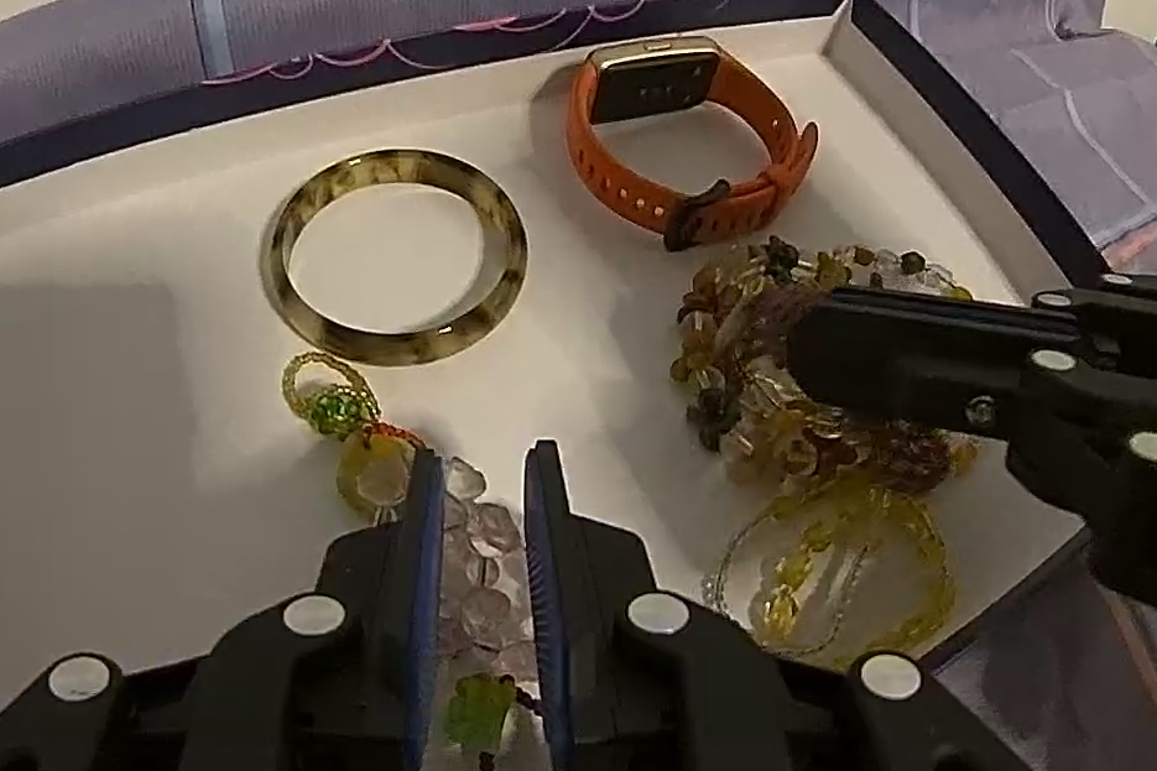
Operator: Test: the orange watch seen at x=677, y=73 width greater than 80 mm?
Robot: No.
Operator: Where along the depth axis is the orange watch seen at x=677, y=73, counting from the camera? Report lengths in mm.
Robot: Approx. 211 mm.
